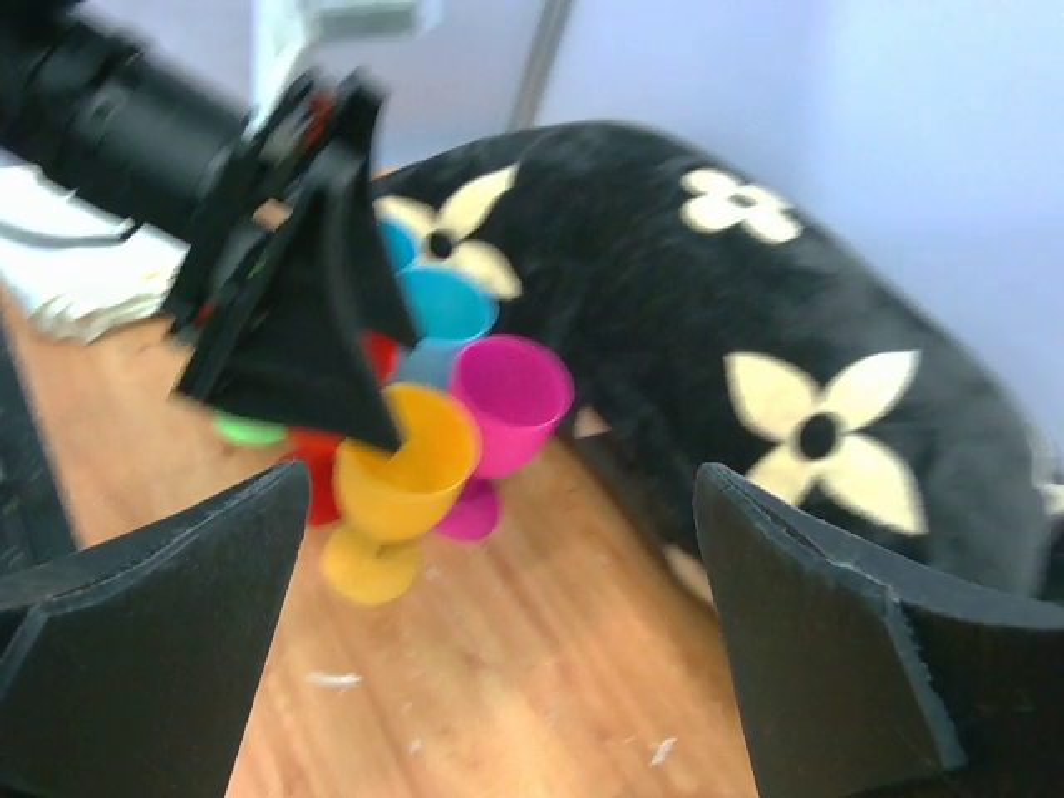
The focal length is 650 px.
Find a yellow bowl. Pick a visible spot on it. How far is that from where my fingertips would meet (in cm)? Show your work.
Where the fingertips would meet: at (498, 479), depth: about 14.9 cm
Yellow bowl: at (393, 497), depth: about 37.3 cm
Forward = object depth - fingertip depth = 37.3 - 14.9 = 22.4 cm
Right of the fingertips: about -7.1 cm
Down from the fingertips: about 4.0 cm
Straight-line distance = sqrt(forward^2 + right^2 + down^2) = sqrt(22.4^2 + (-7.1)^2 + 4.0^2) = 23.8 cm
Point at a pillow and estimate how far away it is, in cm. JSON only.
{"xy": [719, 328], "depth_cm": 48.2}
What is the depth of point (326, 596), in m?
0.482
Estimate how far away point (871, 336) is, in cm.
46.9
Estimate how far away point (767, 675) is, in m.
0.106
